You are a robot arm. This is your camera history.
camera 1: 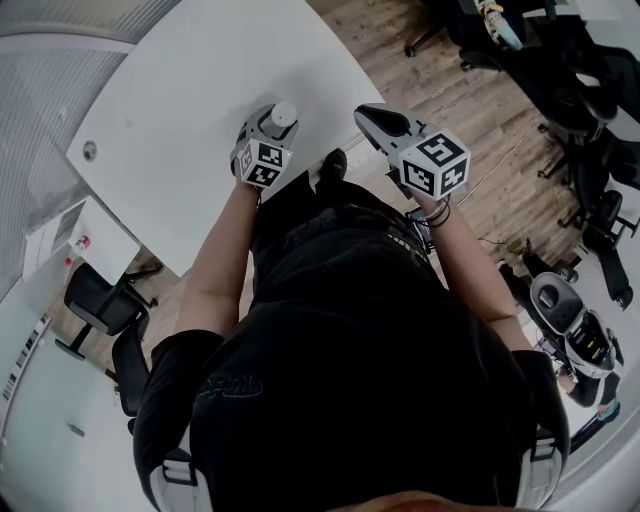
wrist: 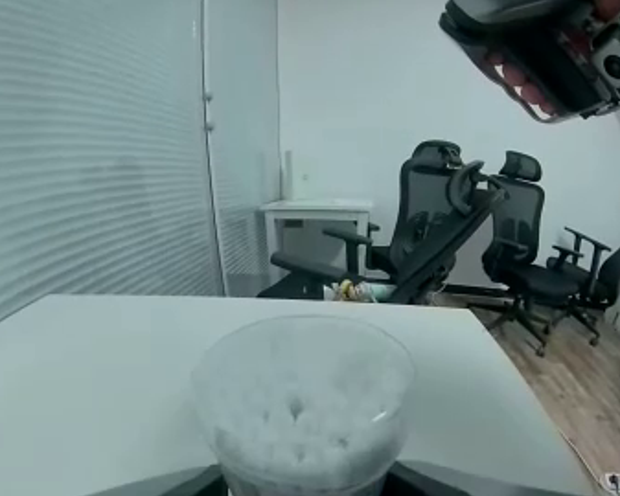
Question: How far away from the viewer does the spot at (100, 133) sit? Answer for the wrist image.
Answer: It's roughly 19.5 inches from the lens.

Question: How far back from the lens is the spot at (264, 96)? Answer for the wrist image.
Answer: Its depth is about 61.0 inches.

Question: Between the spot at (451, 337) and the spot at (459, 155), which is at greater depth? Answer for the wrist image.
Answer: The spot at (459, 155) is the more distant one.

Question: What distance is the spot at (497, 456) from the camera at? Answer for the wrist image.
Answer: The spot at (497, 456) sits about 3.9 inches away.

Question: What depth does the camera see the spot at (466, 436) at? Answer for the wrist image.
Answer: The spot at (466, 436) sits about 4.5 inches away.

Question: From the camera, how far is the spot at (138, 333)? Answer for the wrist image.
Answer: Looks like 9.0 inches.

